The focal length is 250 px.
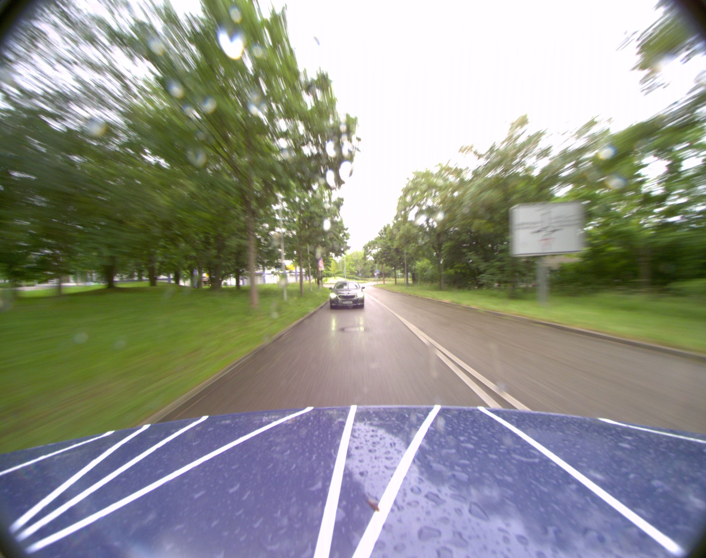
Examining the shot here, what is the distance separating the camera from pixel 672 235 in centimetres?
1218

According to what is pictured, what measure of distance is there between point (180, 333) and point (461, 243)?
94.3 ft

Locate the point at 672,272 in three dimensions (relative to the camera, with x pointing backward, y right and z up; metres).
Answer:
(-13.74, 17.62, 0.53)

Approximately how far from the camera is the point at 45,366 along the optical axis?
4.05 meters

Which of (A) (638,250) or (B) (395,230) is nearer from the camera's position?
(A) (638,250)

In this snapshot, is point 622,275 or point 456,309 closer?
point 456,309

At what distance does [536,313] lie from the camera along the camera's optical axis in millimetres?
8489

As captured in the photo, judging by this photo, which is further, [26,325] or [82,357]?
[26,325]

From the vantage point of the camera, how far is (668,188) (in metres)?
12.3

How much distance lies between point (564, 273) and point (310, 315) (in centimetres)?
2204

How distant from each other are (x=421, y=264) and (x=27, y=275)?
45165 millimetres

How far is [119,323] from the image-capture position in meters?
7.35

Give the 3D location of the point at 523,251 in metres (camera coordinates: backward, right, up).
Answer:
(-9.84, 6.69, 1.21)

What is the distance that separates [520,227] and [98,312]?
1510 cm

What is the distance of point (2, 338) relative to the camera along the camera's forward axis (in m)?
5.34

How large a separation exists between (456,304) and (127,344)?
1329 centimetres

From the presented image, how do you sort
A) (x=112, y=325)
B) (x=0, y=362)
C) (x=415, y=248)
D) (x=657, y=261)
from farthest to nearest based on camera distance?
(x=415, y=248) → (x=657, y=261) → (x=112, y=325) → (x=0, y=362)

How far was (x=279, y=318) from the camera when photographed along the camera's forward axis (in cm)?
973

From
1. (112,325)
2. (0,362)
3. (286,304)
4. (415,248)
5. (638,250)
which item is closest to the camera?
(0,362)

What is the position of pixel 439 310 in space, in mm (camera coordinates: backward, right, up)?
(-11778, 4041, -1364)

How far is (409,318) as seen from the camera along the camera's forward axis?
9737mm

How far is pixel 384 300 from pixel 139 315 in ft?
43.7

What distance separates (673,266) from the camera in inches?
530
